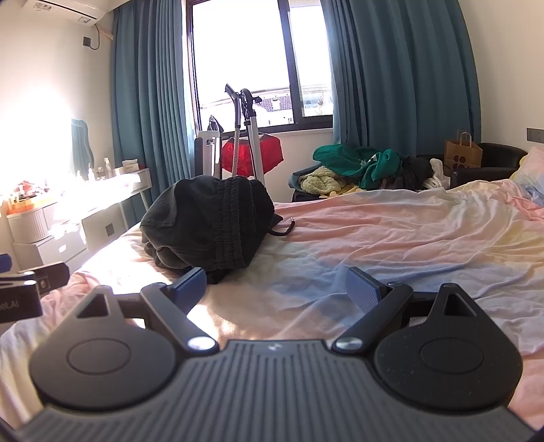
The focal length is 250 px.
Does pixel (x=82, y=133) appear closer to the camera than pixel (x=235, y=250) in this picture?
No.
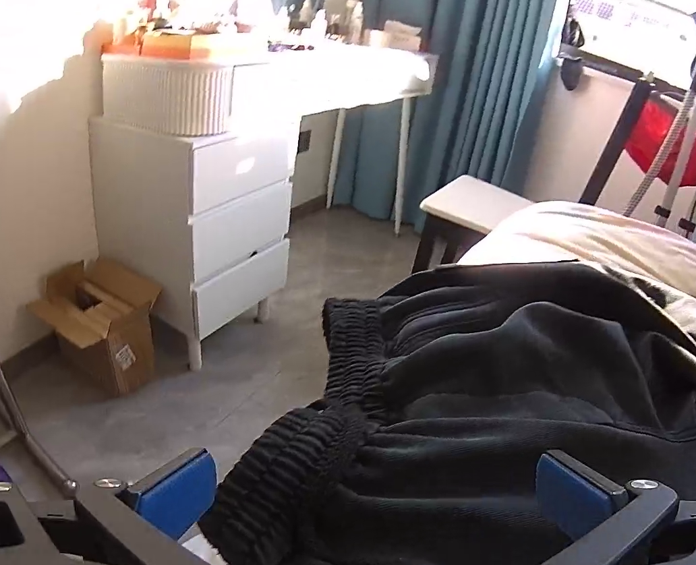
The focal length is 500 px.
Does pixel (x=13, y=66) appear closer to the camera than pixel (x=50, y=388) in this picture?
Yes.
